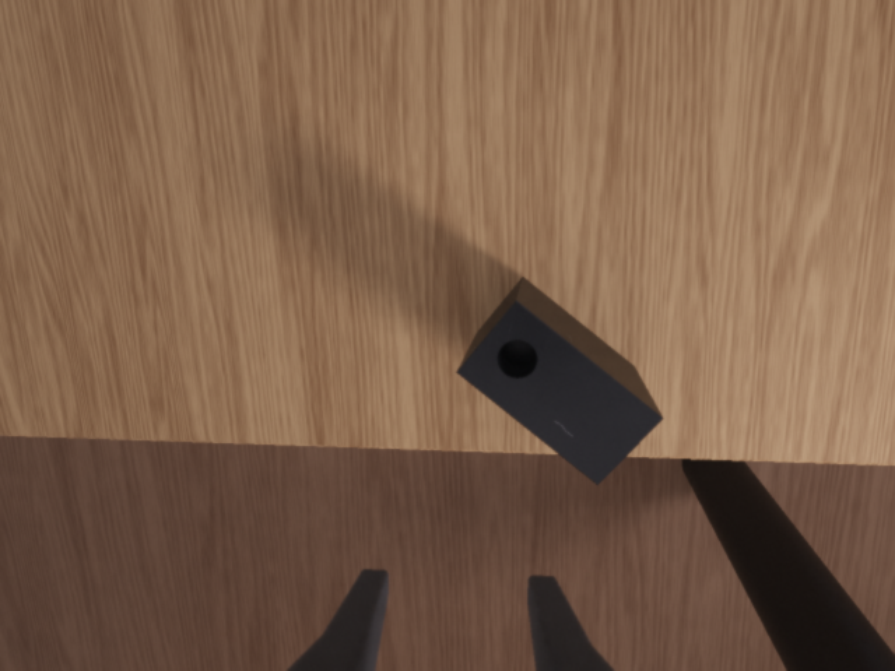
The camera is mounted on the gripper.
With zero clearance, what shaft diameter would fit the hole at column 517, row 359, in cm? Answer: 1.5 centimeters
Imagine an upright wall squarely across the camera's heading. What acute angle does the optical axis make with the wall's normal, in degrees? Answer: 74 deg
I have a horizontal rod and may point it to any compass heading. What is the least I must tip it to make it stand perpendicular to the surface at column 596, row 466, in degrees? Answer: 90 deg
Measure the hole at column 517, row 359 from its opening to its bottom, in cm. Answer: 1.8 centimeters
